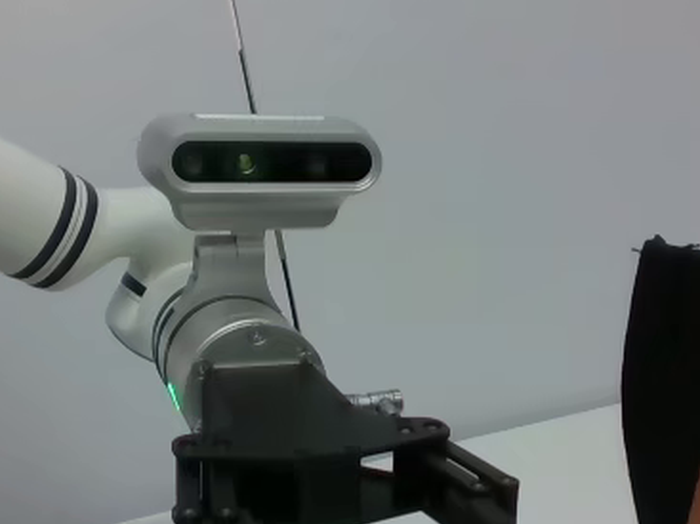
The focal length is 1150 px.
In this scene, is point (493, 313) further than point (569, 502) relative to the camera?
Yes

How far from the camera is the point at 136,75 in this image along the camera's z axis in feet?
2.685

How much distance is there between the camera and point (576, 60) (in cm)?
88.0

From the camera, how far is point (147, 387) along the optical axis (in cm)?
87.6

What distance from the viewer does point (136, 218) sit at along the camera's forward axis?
567 millimetres

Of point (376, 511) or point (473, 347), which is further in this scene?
point (473, 347)

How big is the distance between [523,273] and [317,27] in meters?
0.247

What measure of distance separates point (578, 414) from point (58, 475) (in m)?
0.412

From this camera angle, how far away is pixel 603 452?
32.90 inches

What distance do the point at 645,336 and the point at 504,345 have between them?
0.536m

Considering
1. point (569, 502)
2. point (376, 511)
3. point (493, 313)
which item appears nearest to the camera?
point (376, 511)

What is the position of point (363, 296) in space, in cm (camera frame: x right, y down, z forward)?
(1.0, 2.6, 87.9)

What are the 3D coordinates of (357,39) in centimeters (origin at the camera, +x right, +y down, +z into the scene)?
(0.5, -16.2, 84.4)

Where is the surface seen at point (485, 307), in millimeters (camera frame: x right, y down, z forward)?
(106, 36, 901)

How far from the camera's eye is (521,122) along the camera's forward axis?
2.887 feet

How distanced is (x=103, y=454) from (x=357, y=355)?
0.684 ft

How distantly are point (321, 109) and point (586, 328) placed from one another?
276mm

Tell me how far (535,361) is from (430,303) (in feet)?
0.329

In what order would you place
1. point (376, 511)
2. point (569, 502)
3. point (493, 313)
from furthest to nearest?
point (493, 313) > point (569, 502) > point (376, 511)

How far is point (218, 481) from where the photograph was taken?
15.42 inches

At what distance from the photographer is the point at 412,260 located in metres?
0.882

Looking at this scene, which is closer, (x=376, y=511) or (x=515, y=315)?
(x=376, y=511)

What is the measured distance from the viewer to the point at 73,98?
81.5 cm
